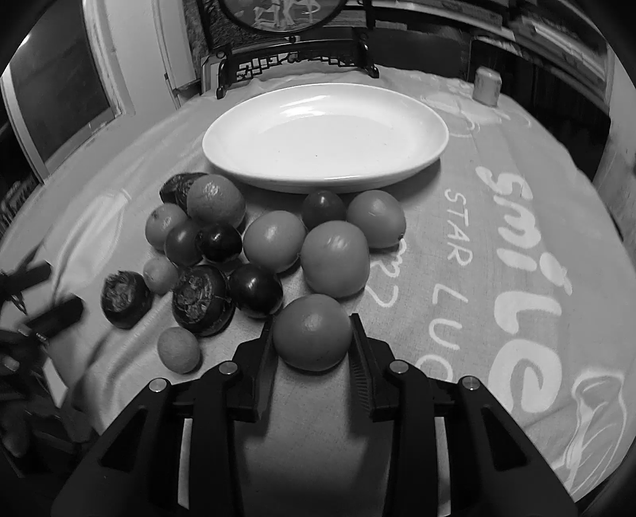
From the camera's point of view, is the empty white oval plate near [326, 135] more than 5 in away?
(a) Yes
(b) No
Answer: (a) Yes
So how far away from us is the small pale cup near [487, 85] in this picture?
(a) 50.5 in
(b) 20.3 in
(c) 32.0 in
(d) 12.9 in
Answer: (d) 12.9 in
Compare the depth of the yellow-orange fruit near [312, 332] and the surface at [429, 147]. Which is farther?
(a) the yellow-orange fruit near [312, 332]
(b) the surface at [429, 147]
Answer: (b) the surface at [429, 147]
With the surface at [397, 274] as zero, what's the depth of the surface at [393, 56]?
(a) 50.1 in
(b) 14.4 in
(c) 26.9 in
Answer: (c) 26.9 in
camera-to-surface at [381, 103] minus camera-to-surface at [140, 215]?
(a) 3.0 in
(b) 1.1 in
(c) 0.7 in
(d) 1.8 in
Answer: (a) 3.0 in
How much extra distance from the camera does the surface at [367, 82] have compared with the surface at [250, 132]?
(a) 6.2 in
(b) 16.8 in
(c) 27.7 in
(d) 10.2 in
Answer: (a) 6.2 in
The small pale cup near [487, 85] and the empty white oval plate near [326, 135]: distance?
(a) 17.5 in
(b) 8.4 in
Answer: (a) 17.5 in
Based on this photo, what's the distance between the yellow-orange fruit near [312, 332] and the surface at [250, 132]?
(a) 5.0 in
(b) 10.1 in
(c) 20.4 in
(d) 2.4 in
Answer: (b) 10.1 in
